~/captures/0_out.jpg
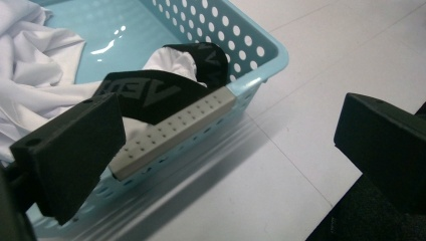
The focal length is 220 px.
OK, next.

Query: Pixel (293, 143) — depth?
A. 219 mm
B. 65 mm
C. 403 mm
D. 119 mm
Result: A.
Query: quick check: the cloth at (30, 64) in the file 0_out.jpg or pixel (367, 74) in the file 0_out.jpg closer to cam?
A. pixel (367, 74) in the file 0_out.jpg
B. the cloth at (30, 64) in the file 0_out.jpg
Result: B.
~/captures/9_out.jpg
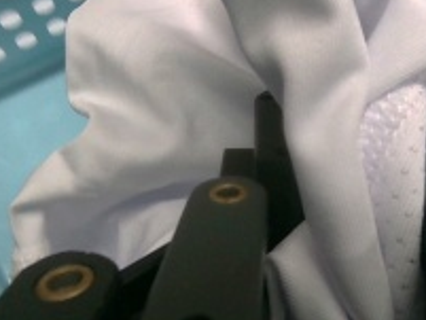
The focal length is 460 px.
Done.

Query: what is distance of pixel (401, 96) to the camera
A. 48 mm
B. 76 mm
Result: B.
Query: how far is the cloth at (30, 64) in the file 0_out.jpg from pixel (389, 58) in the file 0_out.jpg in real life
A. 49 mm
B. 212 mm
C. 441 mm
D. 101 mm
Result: C.
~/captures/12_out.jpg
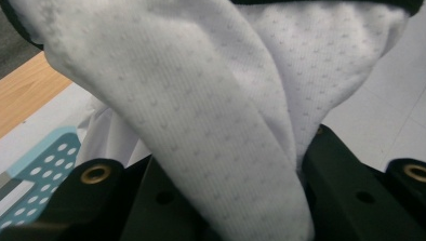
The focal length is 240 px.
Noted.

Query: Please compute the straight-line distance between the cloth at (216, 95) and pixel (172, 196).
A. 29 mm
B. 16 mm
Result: A.
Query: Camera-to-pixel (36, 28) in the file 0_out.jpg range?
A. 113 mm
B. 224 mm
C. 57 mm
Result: B.
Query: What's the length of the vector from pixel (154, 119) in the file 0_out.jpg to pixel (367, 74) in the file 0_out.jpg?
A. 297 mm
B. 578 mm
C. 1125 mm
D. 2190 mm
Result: A.
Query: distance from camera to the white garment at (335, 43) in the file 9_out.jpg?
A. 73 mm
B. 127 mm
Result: A.
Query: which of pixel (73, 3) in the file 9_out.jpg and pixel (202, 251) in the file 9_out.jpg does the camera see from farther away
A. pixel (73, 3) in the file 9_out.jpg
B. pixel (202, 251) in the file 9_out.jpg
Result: A.
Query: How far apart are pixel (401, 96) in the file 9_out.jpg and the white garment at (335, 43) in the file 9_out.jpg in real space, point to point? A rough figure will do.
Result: 15 mm.
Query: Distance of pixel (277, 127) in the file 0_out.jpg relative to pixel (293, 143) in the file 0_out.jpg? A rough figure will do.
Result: 22 mm.
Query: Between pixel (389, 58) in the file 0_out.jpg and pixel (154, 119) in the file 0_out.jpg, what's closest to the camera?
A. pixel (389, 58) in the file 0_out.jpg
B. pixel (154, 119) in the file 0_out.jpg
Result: B.
